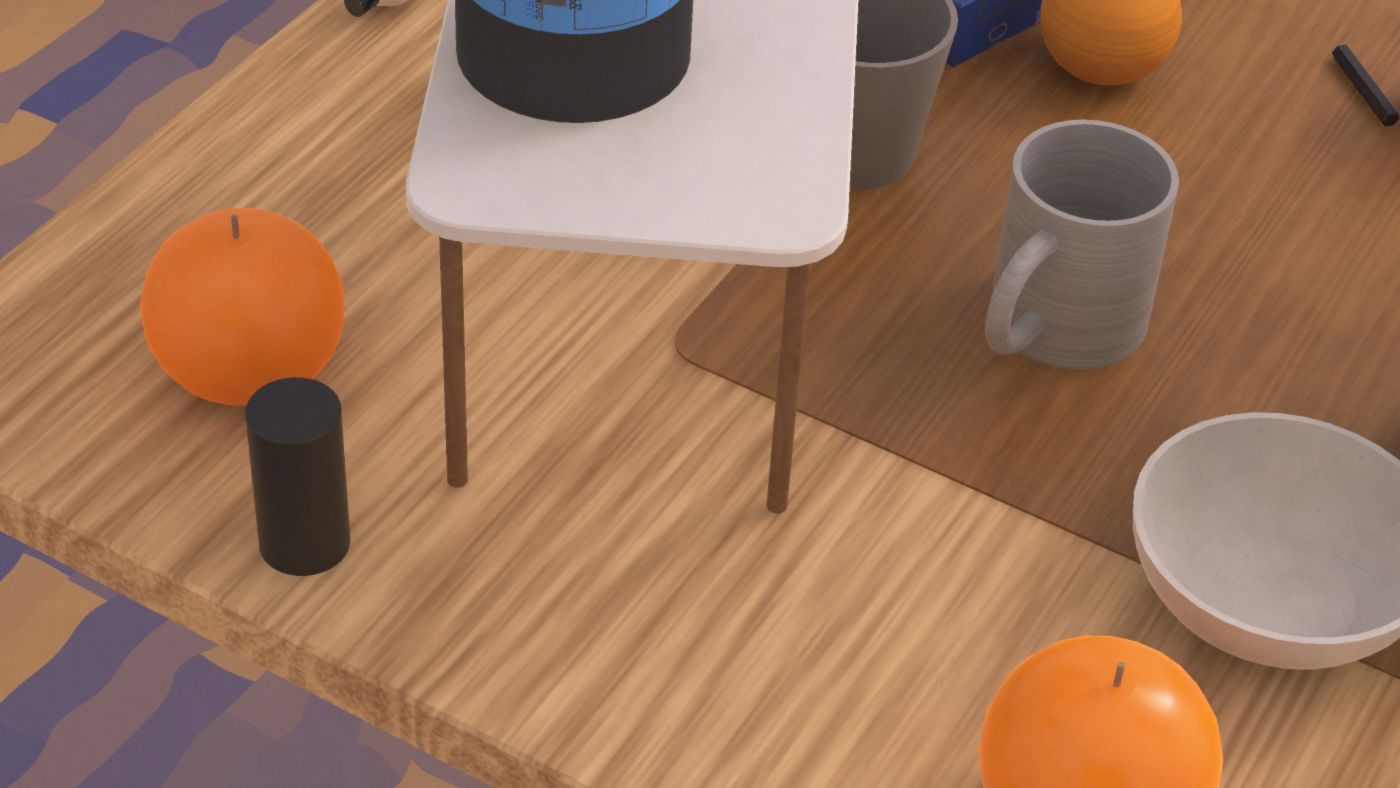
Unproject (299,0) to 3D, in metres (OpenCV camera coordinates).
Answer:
(-0.393, -0.386, 2.633)

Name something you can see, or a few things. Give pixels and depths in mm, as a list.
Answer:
- bowl (1274, 538): 1042 mm

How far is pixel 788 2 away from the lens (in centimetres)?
103.3

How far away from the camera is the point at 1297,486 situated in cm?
104.4

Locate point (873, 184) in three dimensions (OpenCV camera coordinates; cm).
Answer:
(7.7, -9.3, 118.7)

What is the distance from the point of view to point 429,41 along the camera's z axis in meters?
1.25

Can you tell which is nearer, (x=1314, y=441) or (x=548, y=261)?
(x=1314, y=441)

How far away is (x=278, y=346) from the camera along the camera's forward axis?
3.393 ft

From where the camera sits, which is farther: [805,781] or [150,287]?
[150,287]

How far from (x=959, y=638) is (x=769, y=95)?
8.46 inches

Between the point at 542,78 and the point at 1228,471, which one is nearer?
the point at 542,78

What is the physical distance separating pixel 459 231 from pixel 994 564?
253 mm

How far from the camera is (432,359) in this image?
43.36 inches

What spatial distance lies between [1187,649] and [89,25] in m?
1.82

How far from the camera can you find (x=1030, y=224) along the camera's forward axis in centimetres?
107.4

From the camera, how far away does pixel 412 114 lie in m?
1.22

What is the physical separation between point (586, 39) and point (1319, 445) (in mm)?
328

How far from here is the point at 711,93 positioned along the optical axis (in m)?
0.99
